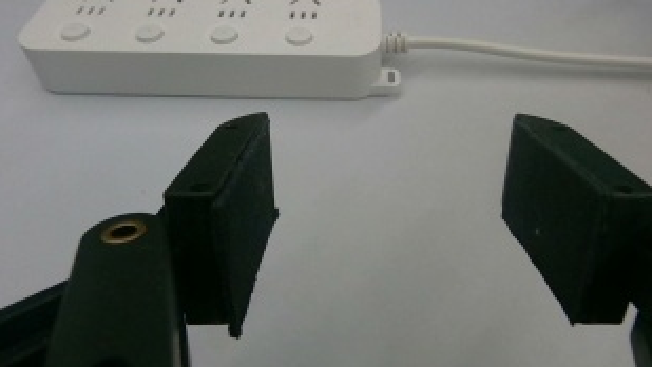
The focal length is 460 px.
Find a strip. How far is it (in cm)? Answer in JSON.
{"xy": [205, 36], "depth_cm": 25.3}
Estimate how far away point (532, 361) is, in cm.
17.1
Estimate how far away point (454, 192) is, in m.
0.223
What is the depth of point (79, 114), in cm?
25.6
